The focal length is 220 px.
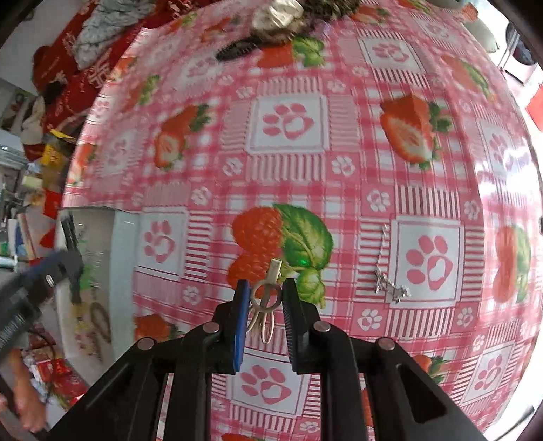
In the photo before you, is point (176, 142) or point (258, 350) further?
point (176, 142)

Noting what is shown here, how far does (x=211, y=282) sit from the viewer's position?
0.181 metres

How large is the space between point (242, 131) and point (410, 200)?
0.167 metres

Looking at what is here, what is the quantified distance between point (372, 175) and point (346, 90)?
3.83 inches

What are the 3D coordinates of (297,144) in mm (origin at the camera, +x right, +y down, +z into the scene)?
(24, -68, 184)

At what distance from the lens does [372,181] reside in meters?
0.162

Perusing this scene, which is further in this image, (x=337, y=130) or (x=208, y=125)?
(x=208, y=125)

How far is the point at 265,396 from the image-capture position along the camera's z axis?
5.92 inches

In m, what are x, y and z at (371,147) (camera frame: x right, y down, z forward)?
(0.087, -0.064, 0.167)

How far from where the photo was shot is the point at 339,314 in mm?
151

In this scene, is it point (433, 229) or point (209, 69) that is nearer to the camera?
point (433, 229)

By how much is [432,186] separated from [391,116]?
0.076 metres

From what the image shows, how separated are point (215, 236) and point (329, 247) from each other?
99 millimetres

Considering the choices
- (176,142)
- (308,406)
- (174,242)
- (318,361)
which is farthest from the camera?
(176,142)

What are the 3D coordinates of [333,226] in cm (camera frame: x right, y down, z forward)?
(4.9, 0.4, 16.4)

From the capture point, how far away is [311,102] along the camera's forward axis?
18.8 centimetres

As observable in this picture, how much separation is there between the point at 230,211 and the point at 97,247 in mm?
214

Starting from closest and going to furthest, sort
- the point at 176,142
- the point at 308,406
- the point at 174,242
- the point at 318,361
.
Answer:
the point at 318,361, the point at 308,406, the point at 174,242, the point at 176,142

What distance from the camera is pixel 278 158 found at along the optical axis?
0.185 metres

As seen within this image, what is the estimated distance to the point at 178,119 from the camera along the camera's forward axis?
22.9 cm

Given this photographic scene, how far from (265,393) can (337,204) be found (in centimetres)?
18.0

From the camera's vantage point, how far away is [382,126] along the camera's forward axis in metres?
0.166

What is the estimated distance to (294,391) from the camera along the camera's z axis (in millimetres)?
146
